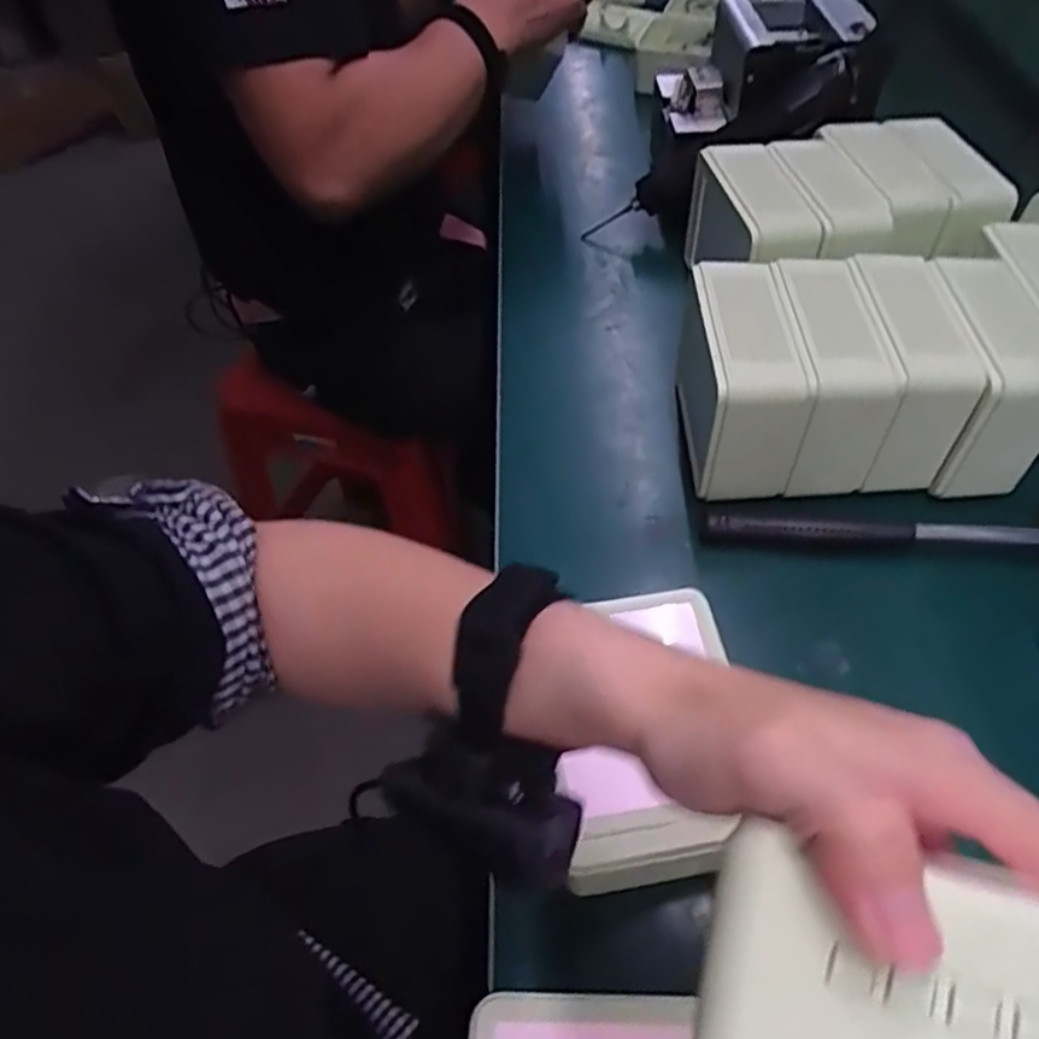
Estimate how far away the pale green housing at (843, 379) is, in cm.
50.8
